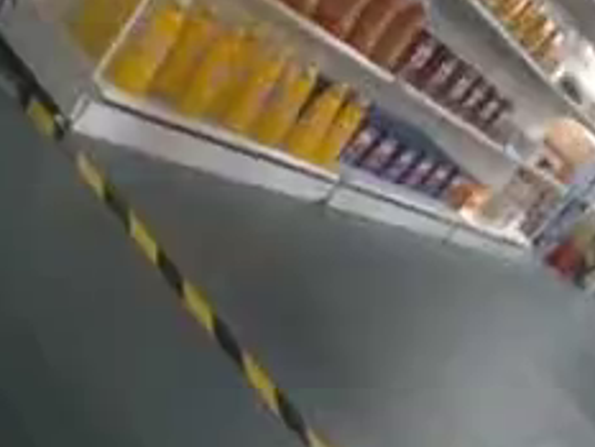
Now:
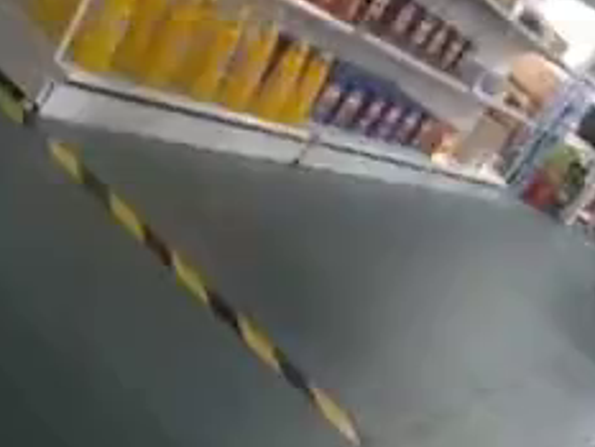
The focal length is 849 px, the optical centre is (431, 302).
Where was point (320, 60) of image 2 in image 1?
[356, 105]
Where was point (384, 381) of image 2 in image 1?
[383, 433]
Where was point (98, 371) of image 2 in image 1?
[90, 393]
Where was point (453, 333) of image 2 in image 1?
[460, 390]
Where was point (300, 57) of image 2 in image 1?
[336, 100]
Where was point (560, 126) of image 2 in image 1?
[590, 193]
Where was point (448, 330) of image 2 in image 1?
[455, 387]
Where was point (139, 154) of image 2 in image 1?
[165, 179]
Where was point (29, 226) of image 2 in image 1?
[43, 238]
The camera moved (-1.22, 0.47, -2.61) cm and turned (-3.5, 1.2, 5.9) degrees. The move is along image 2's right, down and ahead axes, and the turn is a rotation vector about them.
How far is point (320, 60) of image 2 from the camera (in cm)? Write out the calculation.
In image 1: (356, 105)
Lens distortion: small
Without the rotation = (356, 105) rotated by (3.5, -1.2, -5.9) degrees = (314, 59)
Disparity in x = 314 - 320 = -6 px, too small to triangulate
Depth by eye ≈ 230.6 cm
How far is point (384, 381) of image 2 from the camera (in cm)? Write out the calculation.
In image 1: (383, 433)
Lens distortion: small
Without the rotation = (383, 433) rotated by (3.5, -1.2, -5.9) degrees = (377, 386)
Disparity in x = 377 - 384 = -7 px, too small to triangulate
Depth by eye ≈ 160.9 cm
